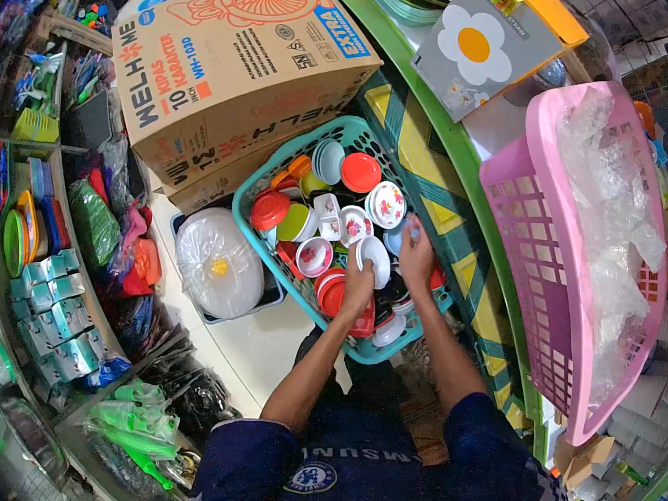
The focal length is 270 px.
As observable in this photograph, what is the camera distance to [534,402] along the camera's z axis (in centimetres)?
31.4

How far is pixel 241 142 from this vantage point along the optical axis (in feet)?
1.270

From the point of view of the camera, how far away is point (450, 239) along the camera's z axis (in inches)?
16.29

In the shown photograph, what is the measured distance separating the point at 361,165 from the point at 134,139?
0.435m

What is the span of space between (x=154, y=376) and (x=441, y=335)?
48.09 inches

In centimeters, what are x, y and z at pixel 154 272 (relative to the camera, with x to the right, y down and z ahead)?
(-93.1, 11.6, 117.0)

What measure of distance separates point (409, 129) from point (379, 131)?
0.056m

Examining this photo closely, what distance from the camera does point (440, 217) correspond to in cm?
40.4

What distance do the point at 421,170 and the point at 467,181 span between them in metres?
0.108

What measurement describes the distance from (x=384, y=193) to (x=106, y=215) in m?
1.255

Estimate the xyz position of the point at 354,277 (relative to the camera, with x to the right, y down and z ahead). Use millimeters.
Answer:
(35, 48, 464)

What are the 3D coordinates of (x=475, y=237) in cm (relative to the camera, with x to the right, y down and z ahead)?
(24.0, -2.2, 41.2)

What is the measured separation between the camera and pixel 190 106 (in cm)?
22.6

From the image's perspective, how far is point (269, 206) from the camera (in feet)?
1.613

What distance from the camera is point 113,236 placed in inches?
37.08

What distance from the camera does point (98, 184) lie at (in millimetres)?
968

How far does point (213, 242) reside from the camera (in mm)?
630

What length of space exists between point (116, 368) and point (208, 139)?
970 millimetres
